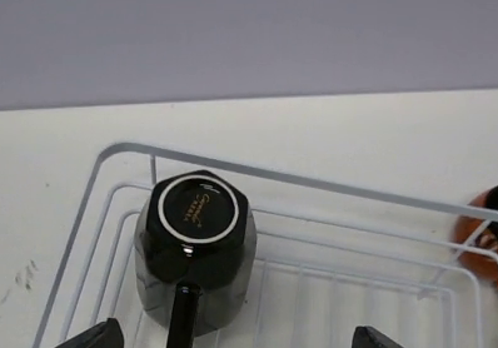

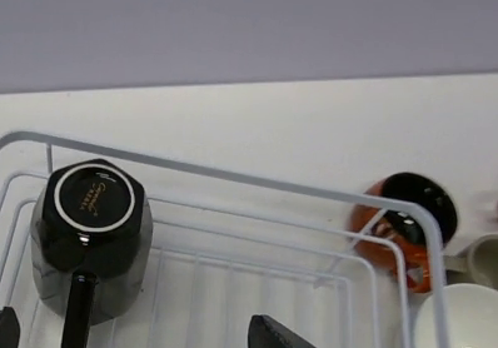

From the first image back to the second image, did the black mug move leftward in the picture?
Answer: yes
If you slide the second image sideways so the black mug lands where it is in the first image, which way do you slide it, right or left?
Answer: right
